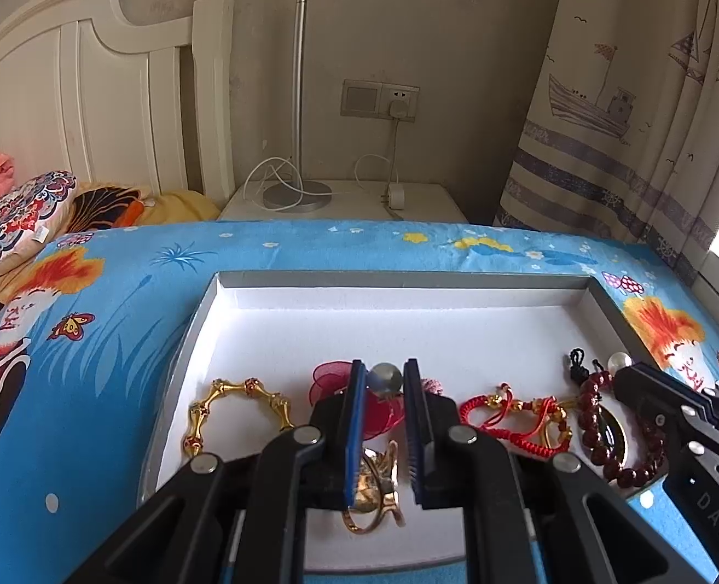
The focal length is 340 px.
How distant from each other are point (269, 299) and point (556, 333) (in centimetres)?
21.2

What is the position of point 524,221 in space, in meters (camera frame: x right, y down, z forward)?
(0.301, -0.130, 0.557)

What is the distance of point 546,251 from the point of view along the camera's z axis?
0.320m

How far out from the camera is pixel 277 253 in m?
0.276

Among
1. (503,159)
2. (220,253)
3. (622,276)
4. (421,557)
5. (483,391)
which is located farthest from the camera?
(503,159)

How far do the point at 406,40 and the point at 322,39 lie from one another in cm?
18.9

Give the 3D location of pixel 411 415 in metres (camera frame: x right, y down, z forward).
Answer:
(0.015, 0.036, 0.094)

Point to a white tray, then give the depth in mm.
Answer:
[602,306], 220 mm

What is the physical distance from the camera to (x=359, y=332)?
21.8 cm

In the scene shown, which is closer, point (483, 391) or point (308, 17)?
point (483, 391)

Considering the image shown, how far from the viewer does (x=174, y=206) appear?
648 millimetres

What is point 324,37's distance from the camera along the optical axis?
59.0 cm

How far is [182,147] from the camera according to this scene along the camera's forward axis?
0.694 m

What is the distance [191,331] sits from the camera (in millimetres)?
173

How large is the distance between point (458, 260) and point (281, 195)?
1.683 feet

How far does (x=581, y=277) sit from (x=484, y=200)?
0.689 meters

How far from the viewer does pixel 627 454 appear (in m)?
0.132

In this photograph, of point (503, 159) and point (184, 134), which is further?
point (503, 159)
